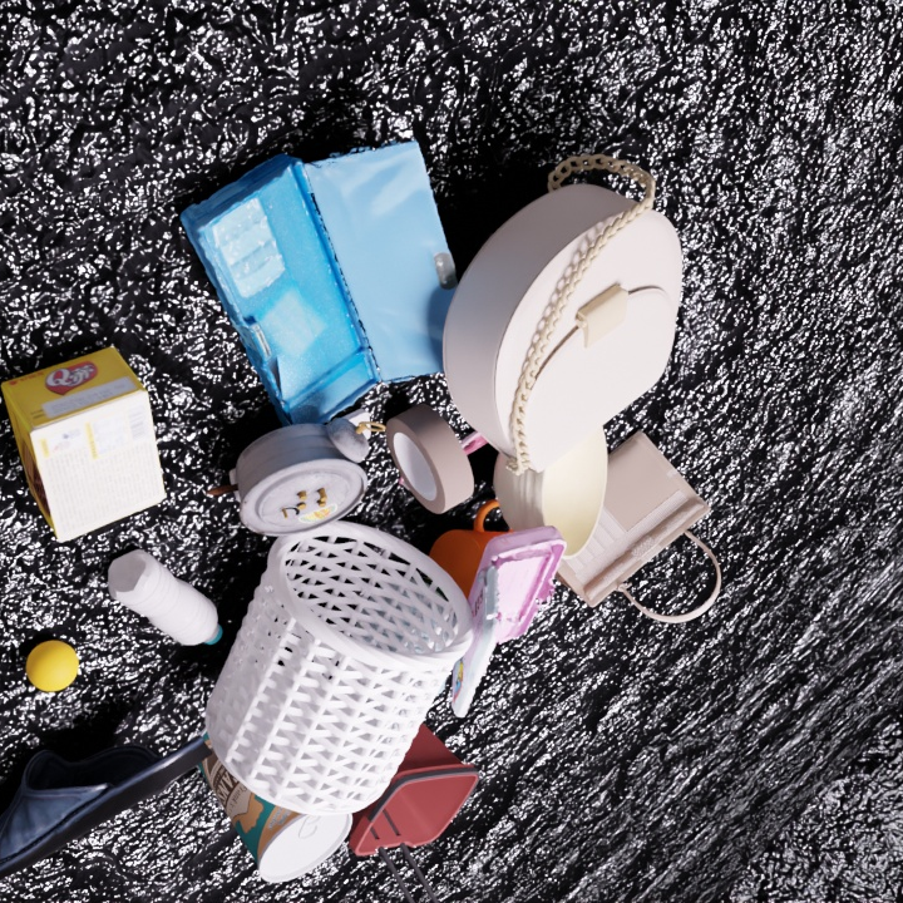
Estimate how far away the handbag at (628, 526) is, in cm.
121.3
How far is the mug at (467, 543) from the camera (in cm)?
117.9
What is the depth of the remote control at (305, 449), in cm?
96.9
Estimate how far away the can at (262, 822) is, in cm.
112.5
